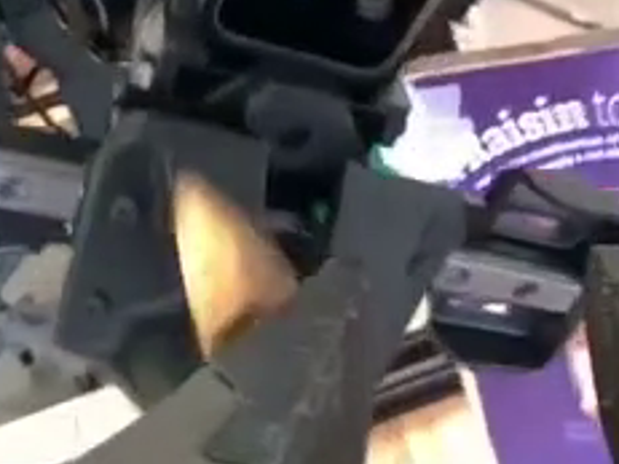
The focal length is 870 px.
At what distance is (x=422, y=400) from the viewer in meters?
0.684

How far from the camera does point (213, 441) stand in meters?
0.065

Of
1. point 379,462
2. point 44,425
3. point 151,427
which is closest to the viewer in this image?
point 151,427

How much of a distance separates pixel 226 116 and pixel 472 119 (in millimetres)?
254

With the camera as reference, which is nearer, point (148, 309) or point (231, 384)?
point (231, 384)

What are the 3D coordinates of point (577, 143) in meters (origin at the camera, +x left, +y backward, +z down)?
(-0.127, -0.399, -0.042)

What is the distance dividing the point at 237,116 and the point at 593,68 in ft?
0.807

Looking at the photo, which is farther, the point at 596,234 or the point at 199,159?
the point at 596,234

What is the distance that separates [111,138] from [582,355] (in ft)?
1.143

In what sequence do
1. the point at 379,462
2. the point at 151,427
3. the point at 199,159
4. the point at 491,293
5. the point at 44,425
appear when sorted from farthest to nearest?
the point at 44,425, the point at 379,462, the point at 491,293, the point at 199,159, the point at 151,427

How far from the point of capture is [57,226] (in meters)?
0.196

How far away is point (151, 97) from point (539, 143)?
0.268 meters

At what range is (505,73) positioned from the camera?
1.297ft

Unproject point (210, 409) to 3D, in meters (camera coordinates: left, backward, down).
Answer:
(0.008, -0.070, 0.014)

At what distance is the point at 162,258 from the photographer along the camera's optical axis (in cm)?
18.2

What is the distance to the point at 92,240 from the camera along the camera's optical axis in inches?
7.08

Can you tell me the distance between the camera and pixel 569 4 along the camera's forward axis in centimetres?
410.1

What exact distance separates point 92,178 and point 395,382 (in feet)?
1.790

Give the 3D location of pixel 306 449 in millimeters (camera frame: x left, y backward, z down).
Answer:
(0, -72, 17)

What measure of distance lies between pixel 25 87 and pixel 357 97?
0.071 metres

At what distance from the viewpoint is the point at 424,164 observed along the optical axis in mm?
438

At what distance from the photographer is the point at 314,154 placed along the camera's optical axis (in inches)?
7.28

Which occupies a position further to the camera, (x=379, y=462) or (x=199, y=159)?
(x=379, y=462)
